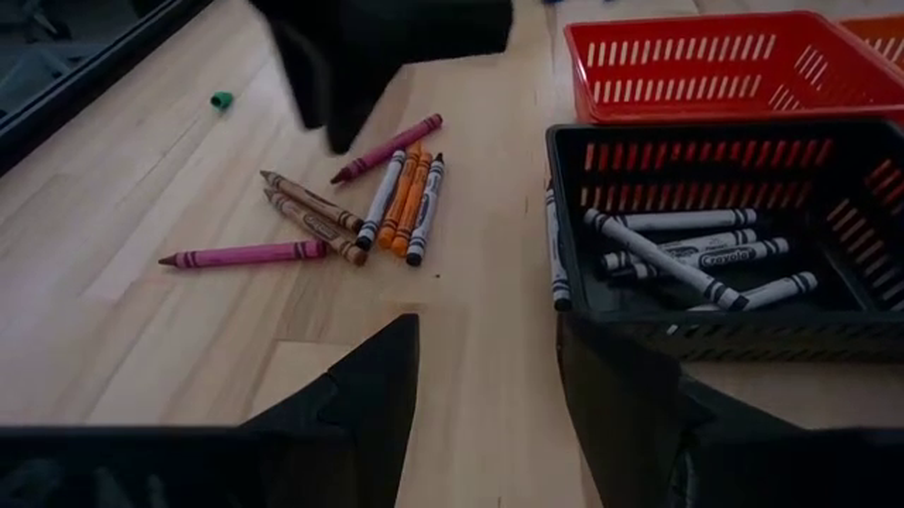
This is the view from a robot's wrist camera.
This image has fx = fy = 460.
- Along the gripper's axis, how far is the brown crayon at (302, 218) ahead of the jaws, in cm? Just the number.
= 15.7
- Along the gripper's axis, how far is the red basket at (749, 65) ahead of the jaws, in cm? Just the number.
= 22.3
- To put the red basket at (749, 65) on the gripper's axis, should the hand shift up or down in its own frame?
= up
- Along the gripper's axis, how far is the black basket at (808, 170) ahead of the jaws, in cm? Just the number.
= 12.9
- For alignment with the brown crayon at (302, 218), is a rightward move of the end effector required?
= Nope
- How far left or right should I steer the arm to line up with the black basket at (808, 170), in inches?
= 6.5 to the right
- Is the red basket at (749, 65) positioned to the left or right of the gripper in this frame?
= right
